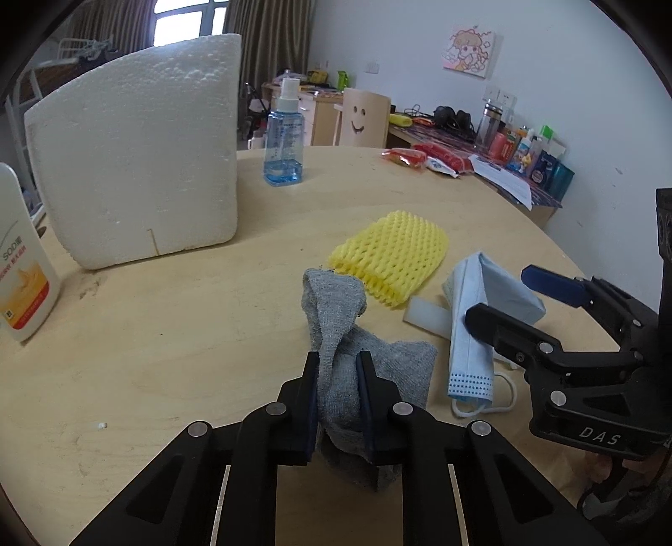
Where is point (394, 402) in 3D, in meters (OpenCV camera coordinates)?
(0.020, 0.039, 0.084)

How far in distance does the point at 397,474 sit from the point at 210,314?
13.9 cm

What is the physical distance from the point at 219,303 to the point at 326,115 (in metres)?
1.530

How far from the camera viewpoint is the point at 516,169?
71.7 centimetres

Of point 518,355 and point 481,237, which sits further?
point 481,237

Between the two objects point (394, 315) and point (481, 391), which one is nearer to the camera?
point (481, 391)

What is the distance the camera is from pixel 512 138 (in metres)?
0.713

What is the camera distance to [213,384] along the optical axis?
120mm

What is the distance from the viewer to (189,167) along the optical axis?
13.4cm

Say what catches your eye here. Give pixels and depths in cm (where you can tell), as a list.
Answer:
- grey sock (342, 381): 10.8 cm
- yellow foam net (390, 256)
- foam box (134, 155): 10.8 cm

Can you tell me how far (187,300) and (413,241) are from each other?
0.585 ft

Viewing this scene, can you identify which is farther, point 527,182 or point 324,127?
point 324,127

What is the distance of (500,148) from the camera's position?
74.5cm

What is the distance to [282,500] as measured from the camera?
0.285ft

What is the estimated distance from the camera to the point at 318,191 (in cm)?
28.0

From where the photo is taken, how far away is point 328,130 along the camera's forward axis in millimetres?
1345

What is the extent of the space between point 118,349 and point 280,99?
10.45 inches

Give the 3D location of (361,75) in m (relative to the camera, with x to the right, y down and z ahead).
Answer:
(0.194, -1.745, 1.527)
